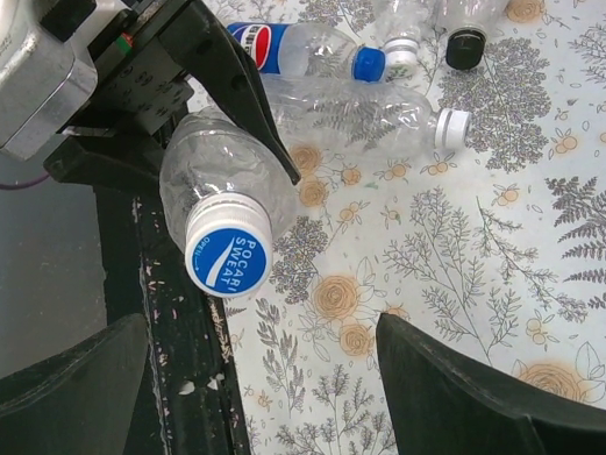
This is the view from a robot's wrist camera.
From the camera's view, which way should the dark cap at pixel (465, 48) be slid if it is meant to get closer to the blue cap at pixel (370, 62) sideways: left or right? Left
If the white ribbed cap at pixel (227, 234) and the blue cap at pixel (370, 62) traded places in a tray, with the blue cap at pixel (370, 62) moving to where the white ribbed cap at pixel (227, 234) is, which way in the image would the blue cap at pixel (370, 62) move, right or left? Left
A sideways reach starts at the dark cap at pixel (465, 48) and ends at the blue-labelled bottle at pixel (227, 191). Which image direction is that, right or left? Left
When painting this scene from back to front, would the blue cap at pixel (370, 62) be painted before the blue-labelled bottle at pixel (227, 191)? Yes
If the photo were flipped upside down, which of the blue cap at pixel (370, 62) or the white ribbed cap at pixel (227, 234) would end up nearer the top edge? The white ribbed cap
